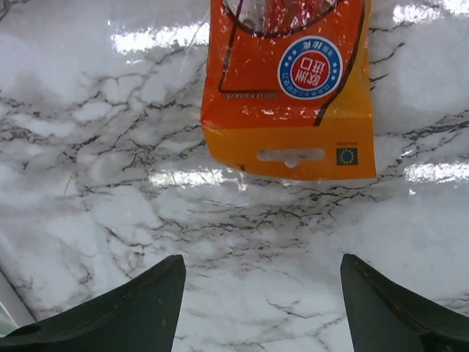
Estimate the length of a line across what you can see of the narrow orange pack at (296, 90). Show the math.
Real size ≈ 6.7 cm
Edge pixels: (204, 90), (369, 90)
Size in pixels = 369 - 204 = 165 px
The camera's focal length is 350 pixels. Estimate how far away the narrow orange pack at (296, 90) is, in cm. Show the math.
Distance = focal length * real size / size in pixels = 350 * 6.7 / 165 = 14.2 cm
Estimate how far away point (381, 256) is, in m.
0.192
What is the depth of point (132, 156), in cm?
19.3
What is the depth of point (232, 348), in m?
0.249
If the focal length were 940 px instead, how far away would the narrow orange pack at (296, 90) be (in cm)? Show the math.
Distance = focal length * real size / size in pixels = 940 * 6.7 / 165 = 38.2 cm
